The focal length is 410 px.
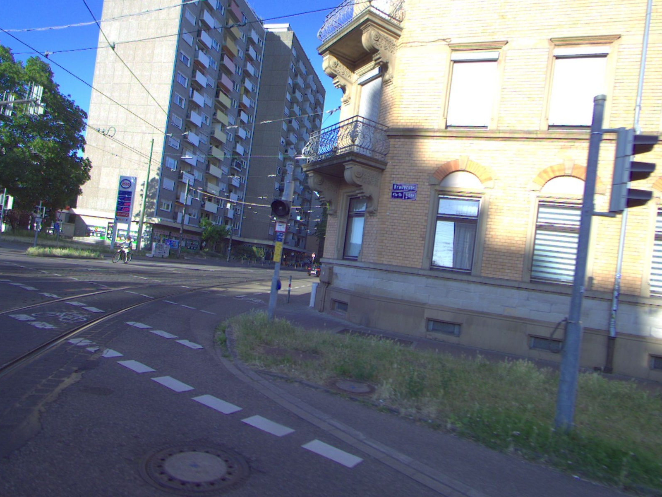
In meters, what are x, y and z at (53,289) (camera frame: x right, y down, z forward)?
(-7.25, 1.04, 10.37)

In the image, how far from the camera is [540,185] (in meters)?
9.99

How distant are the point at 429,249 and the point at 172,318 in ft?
21.1

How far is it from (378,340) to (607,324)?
5370 mm

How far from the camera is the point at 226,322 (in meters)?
9.18

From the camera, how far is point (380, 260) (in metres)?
11.0

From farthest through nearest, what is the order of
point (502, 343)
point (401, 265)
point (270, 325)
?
point (401, 265)
point (502, 343)
point (270, 325)

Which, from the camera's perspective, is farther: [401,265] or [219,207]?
[219,207]

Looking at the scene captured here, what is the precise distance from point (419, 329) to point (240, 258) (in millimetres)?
59293

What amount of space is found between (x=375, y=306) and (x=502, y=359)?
3244 mm

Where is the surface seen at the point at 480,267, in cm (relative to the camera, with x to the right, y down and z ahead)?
(367, 46, 1018)

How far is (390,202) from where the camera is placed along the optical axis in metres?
11.0

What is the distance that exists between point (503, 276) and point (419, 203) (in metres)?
2.67

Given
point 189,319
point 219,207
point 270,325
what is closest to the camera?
point 270,325

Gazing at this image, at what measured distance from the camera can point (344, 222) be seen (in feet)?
41.5

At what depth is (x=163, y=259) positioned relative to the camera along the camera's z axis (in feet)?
133

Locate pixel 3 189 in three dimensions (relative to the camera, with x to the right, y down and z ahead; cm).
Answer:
(-2666, -464, 3229)

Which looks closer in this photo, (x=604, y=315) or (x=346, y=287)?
(x=604, y=315)

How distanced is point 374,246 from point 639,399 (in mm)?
6238

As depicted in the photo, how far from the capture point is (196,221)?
61.6 meters

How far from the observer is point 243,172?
7483 cm

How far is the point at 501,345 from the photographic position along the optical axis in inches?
387

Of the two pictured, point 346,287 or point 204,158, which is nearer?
point 346,287
